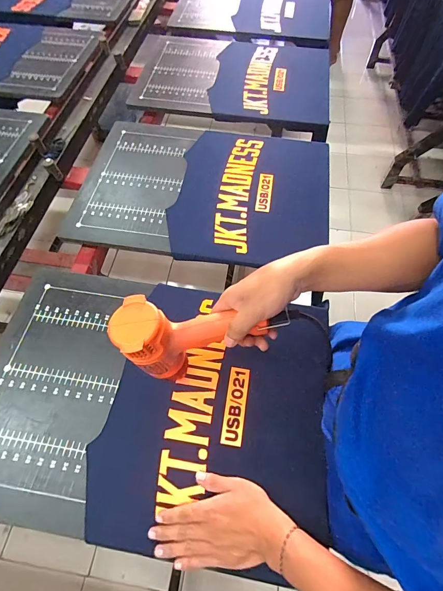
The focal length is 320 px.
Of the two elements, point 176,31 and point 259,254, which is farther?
point 176,31

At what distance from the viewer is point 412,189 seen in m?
1.92

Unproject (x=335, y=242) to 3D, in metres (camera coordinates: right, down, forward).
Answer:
(0.638, -0.313, 1.743)

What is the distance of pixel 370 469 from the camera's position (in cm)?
35.7

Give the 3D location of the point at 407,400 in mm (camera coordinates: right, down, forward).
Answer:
(177, 95, 314)

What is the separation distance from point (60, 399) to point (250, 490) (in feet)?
1.13

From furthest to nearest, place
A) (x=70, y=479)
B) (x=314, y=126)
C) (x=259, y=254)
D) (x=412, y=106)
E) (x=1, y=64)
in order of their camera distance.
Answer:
1. (x=412, y=106)
2. (x=1, y=64)
3. (x=314, y=126)
4. (x=259, y=254)
5. (x=70, y=479)

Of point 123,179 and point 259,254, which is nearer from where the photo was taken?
point 259,254

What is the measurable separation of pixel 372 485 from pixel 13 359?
23.43 inches

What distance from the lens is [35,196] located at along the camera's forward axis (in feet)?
2.38

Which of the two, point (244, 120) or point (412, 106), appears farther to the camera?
point (412, 106)

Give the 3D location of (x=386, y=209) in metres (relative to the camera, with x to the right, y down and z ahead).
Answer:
(1.047, -0.562, 1.940)

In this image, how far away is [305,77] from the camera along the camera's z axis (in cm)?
99.2

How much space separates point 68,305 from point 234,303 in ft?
1.34

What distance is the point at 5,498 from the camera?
0.53 m

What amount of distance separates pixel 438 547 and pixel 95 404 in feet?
1.60

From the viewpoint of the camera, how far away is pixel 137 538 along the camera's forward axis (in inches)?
19.96

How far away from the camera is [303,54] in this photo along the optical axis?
1015mm

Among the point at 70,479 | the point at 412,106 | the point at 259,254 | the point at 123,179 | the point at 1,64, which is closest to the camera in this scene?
the point at 70,479

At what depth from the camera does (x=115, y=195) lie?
770 mm

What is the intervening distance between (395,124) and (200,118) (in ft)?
6.68

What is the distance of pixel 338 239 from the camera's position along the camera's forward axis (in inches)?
68.98

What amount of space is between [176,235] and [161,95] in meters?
0.54
